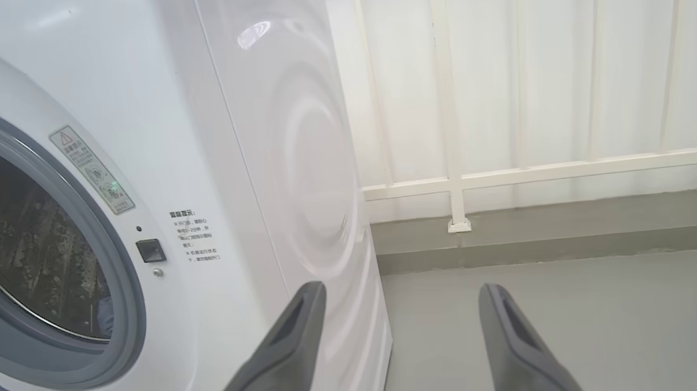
Estimate the depth separation of the spot at x=488, y=244 relative to the spot at x=9, y=88. A rough figure will do. Approx. 78 centimeters
camera to the white railing at x=597, y=161 distance pls
A rough figure will do. Approx. 114 centimeters
How much more remote from the camera is the spot at x=656, y=233 than the spot at x=254, y=233? A rough figure will do. Approx. 63 centimeters
How far back from the lens is the spot at x=178, y=222? A rough figure will do. Approx. 34 centimeters
Tell me the distance from the viewpoint to the spot at x=394, y=285. A rough figure will do. Approx. 116 centimeters
What's the depth to the spot at x=285, y=3? A rough figure will do. Approx. 50 centimeters
